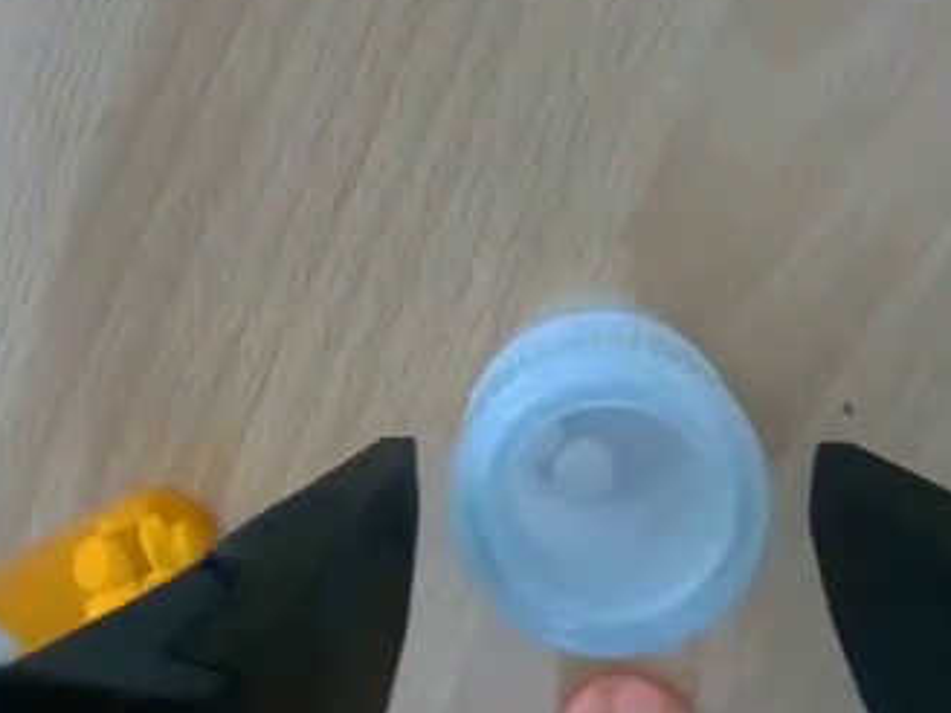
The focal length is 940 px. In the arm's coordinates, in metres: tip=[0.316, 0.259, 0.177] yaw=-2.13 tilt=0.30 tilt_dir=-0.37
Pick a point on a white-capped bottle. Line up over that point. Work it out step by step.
White-capped bottle: at (607, 485)
Spot straight below the gripper: (634, 487)
Gap right in the picture ≈ -0.003 m
Gap up in the picture ≈ 0.005 m
Picture right, in the arm's axes = (cos(yaw), sin(yaw)) = (cos(-2.13), sin(-2.13)) = (-0.531, -0.848)
Picture up, in the arm's axes = (-sin(yaw), cos(yaw)) = (0.848, -0.531)
Move = gap right * picture right + gap up * picture up = -0.003 * (-0.531, -0.848) + 0.005 * (0.848, -0.531) = (0.006, 0.000) m
Target = tip + move = (0.316, 0.259) + (0.006, 0.000) = (0.322, 0.259) m
Length of the move = sqrt(0.006^2 + 0.000^2) = 0.006 m
Lined up before the move (within 0.02 m)? 0.006 < 0.02, so yes
